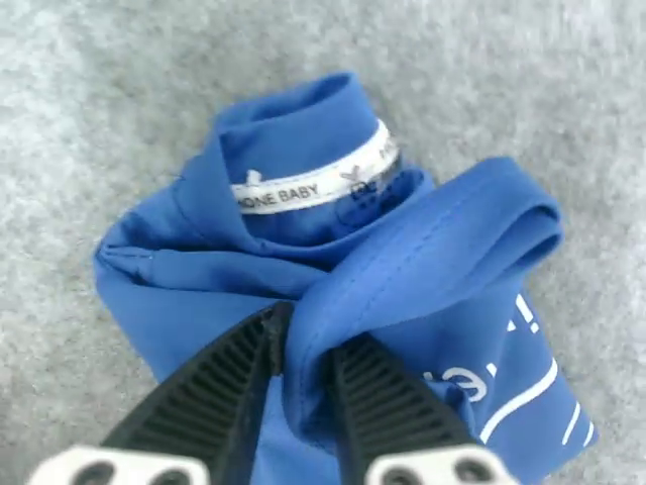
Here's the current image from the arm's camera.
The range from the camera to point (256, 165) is 0.131 m.
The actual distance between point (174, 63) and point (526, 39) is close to 0.114 m.
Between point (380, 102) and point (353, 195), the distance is 0.039 m.
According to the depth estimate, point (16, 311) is 0.157 m from the camera.
